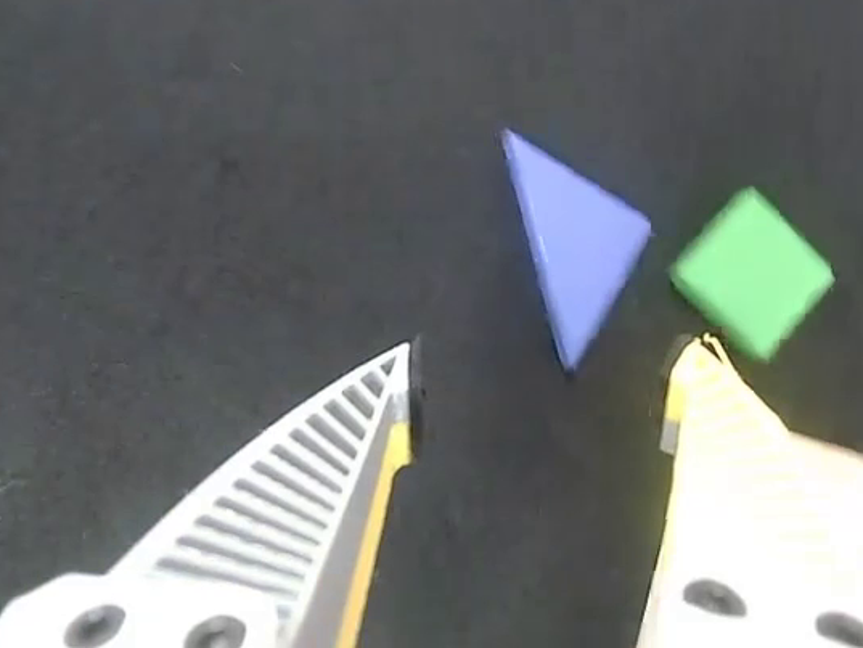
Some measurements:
Of the two upright gridlines in a rule-of-thirds overlay, which one, left or right, is closer to the blue triangle?
Answer: right
Would pulling the green square toward the blue triangle mean dragging it to the right in the image?
Answer: no
Which image direction, left or right, takes a centred tool toward the green square?
Answer: right
